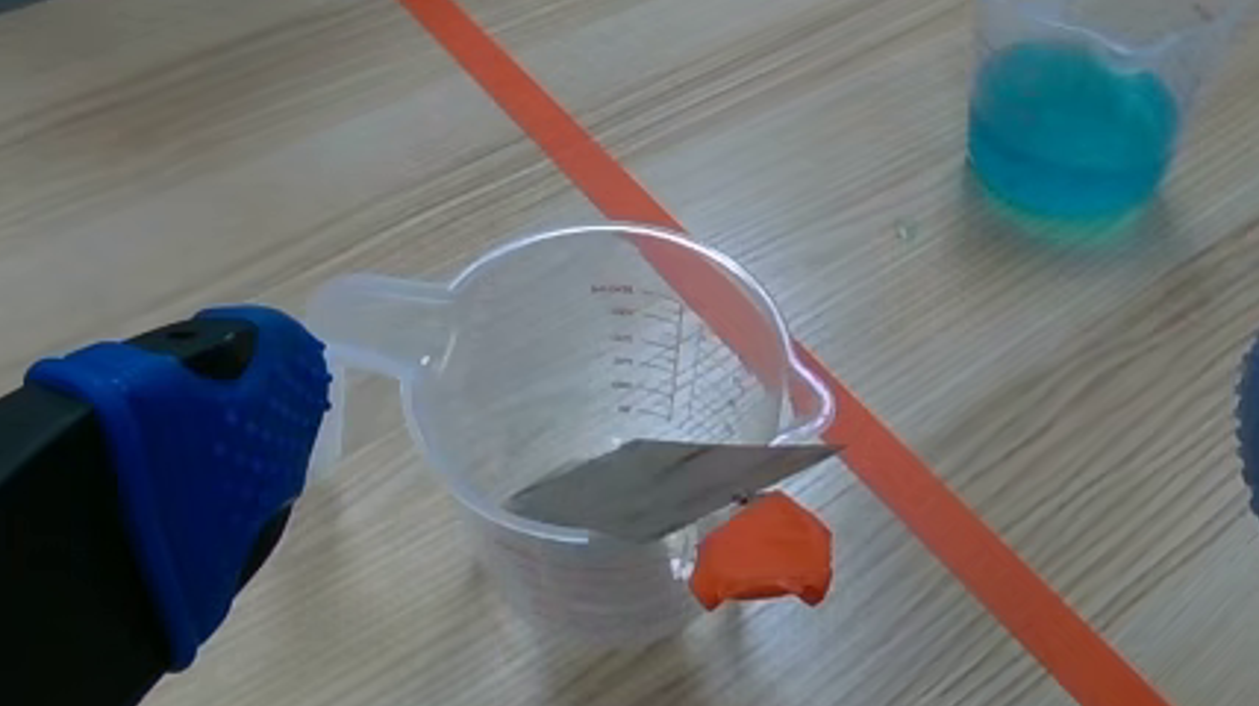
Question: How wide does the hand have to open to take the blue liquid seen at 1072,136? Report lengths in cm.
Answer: 7.1 centimetres

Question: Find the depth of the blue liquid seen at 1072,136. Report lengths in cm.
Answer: 40.4 centimetres

